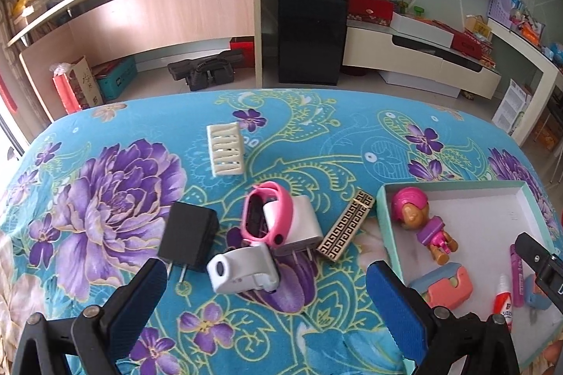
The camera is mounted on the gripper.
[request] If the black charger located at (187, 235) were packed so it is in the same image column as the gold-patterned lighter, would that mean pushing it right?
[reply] yes
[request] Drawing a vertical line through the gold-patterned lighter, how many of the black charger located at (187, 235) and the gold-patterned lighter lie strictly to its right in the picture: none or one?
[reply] none
